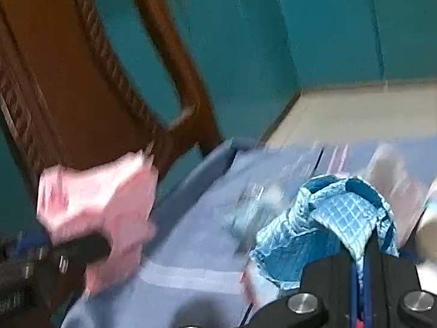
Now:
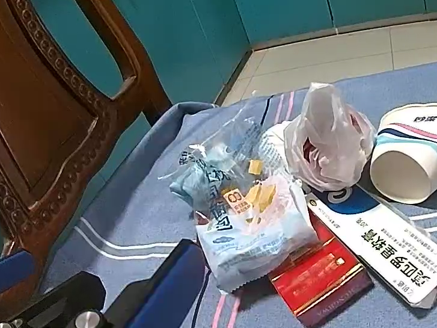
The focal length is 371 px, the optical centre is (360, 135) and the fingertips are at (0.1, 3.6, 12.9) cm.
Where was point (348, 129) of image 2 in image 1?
[406, 193]
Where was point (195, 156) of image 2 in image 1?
[253, 197]
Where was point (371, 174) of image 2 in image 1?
[418, 235]
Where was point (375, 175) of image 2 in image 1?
[423, 237]
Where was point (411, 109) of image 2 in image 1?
out of view
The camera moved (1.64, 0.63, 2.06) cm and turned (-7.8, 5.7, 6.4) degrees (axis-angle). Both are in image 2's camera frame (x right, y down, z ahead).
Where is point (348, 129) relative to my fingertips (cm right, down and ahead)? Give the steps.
In image 1: (406, 193)
Lens distortion: small
Without the rotation = (406, 193) rotated by (7.8, -5.7, -6.4) degrees = (372, 139)
Parallax in x = 372 - 348 = 24 px
Pixels from centre = 372 - 360 = 12 px
Depth = (focal length · move right - pixels from centre · move ahead) / parallax = (371 · 1.64 - 12 · 2.06) / 24 = (608.44 - 24.72) / 24 = 583.72 / 24 = 24.3 cm
Right of the camera = (x - centre x) · depth / focal length = (348 - 360) · 24.3 / 371 = -0.8 cm
Down from the camera = (y - centre y) · depth / focal length = (129 - 135) · 24.3 / 371 = -0.4 cm
From the fingertips = (right, down, depth) - fingertips = (-0.8, -0.4, 24.3) - (0.1, 3.6, 12.9) = (-0.9, -4.0, 11.4) cm
Between the fingers? no
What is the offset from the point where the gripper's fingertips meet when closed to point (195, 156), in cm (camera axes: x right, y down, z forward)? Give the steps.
In image 1: (253, 197)
Lens distortion: too large to triangulate
Depth by eye ≈ 27.4 cm
Right of the camera ≈ -13.1 cm
Down from the camera ≈ 1.7 cm
From the fingertips = (right, down, depth) - fingertips = (-13.1, 1.7, 27.4) - (0.1, 3.6, 12.9) = (-13.2, -1.9, 14.5) cm
Between the fingers? no
